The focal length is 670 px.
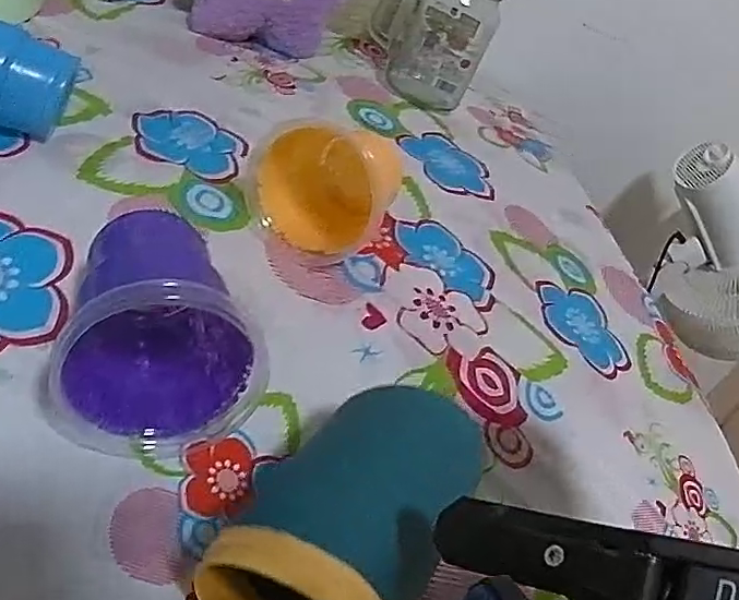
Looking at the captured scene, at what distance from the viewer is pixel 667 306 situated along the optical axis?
0.875 meters

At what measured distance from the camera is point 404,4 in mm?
591

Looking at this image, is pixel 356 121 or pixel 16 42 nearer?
pixel 16 42

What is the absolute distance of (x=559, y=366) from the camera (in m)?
0.405

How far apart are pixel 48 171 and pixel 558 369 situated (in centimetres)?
31.8

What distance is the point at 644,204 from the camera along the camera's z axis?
3.255 feet

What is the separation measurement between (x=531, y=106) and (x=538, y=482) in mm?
609

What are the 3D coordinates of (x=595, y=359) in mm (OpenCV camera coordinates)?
(153, 35, 431)

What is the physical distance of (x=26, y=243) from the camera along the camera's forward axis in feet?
0.955

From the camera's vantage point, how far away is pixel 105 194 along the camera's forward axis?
34.0 centimetres

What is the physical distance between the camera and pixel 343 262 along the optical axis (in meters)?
0.380

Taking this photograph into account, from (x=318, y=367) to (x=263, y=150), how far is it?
126 millimetres

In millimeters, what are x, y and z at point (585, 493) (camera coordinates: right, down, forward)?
(120, 97, 337)

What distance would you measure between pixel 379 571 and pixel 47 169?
0.282m

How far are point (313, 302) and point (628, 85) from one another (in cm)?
68.7

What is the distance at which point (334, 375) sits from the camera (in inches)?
12.39

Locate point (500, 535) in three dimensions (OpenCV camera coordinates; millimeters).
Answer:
(36, 58, 163)

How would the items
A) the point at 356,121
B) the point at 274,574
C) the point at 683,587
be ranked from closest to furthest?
the point at 683,587
the point at 274,574
the point at 356,121

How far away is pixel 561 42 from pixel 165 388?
70.1 cm

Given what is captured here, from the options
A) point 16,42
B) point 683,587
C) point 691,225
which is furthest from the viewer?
point 691,225

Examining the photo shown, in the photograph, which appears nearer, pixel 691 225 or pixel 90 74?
pixel 90 74

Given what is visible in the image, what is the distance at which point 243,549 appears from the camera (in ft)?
0.582

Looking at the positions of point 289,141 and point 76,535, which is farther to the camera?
point 289,141
